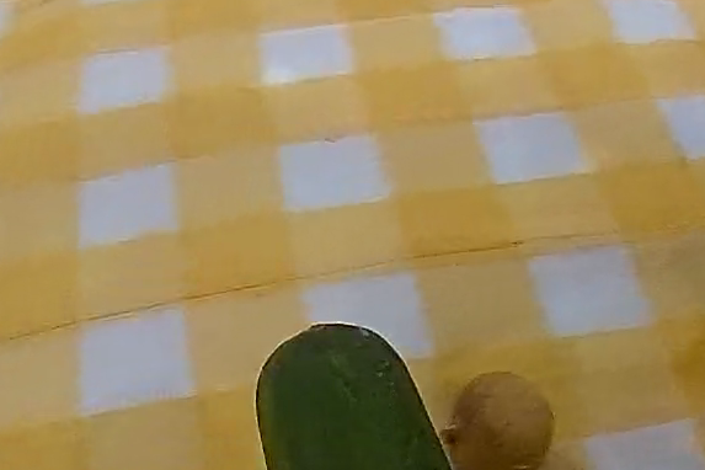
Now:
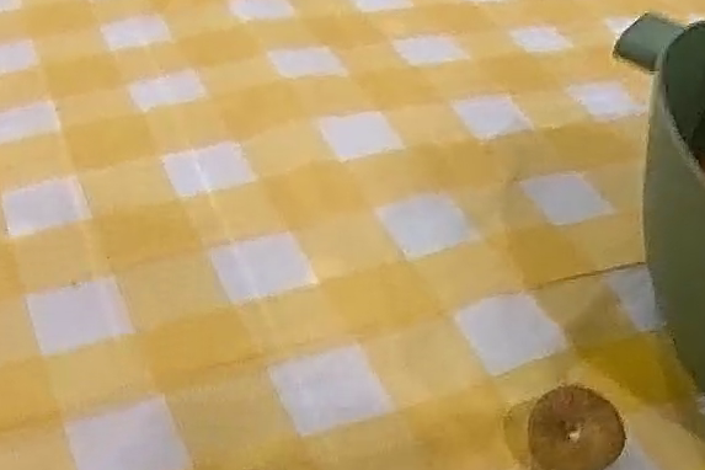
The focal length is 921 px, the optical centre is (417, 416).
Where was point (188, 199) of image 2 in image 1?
[460, 63]
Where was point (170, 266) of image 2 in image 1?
[435, 132]
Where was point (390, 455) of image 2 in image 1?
[642, 372]
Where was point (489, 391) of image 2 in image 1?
out of view
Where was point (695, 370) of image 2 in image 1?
out of view
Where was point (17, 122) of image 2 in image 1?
out of view
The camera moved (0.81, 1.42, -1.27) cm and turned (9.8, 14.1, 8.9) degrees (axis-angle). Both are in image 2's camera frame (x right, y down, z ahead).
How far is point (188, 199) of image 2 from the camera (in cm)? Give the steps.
Same point in image 1: (460, 63)
Lens distortion: too large to triangulate
Estimated depth ≈ 31.2 cm
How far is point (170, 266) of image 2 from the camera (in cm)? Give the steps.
Same point in image 1: (435, 132)
Lens distortion: too large to triangulate
Estimated depth ≈ 29.0 cm
